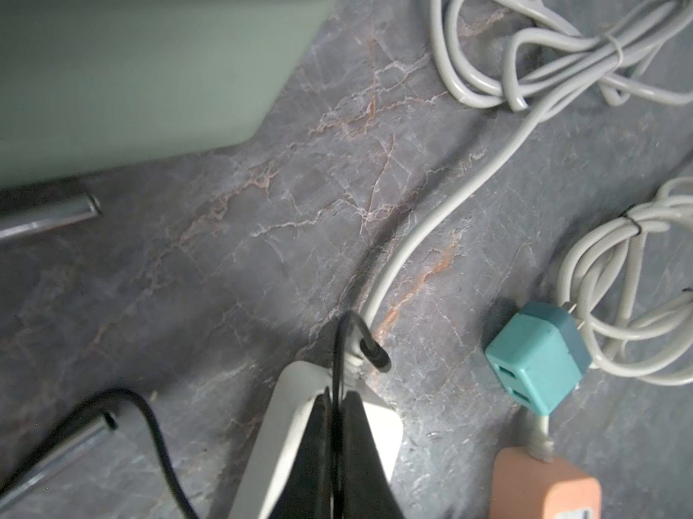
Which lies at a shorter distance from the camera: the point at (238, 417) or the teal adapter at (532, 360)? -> The point at (238, 417) is nearer the lens.
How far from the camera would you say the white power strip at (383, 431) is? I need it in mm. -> I'd say 117 mm.
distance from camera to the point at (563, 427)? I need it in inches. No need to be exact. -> Roughly 8 in.
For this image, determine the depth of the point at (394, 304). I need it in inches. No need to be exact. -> Around 6 in.
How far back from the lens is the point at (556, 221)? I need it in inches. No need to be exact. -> Estimated at 8 in.
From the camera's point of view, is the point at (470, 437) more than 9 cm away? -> yes
